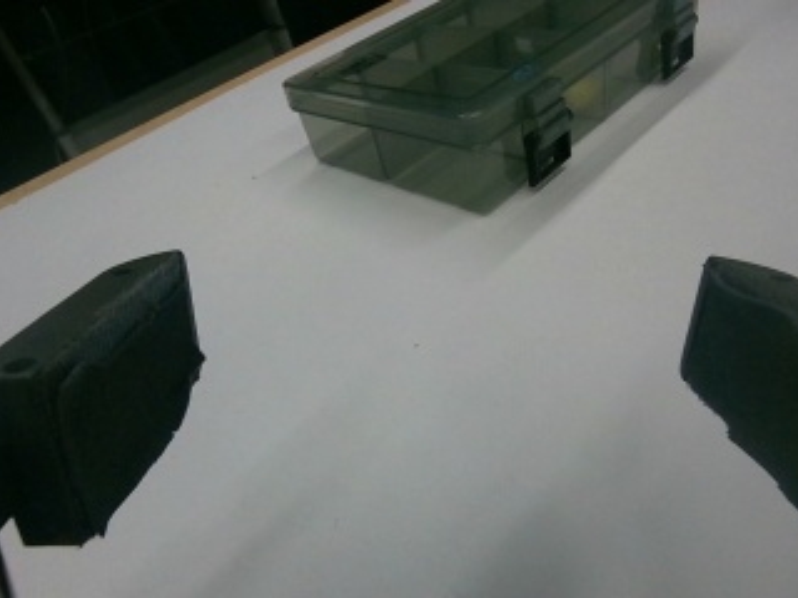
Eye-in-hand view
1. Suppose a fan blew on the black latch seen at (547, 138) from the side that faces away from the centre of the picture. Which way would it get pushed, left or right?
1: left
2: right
1
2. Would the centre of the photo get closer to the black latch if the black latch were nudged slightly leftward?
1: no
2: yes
2
